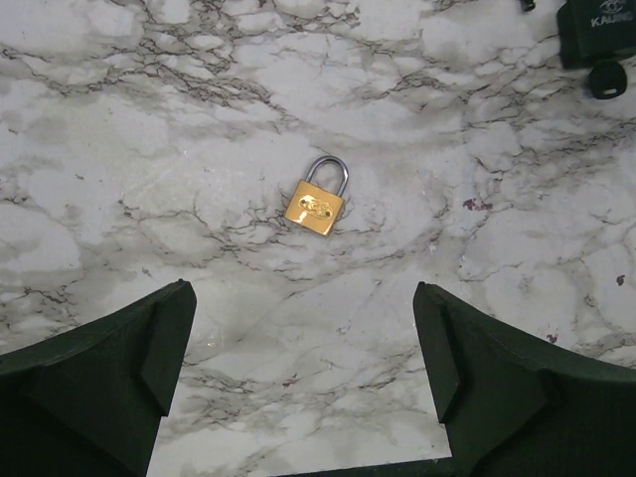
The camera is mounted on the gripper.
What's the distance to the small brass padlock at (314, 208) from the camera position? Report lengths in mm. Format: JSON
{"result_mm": 288}
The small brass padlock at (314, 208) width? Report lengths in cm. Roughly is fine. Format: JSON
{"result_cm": 4}
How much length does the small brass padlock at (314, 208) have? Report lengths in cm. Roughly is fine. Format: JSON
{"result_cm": 6}
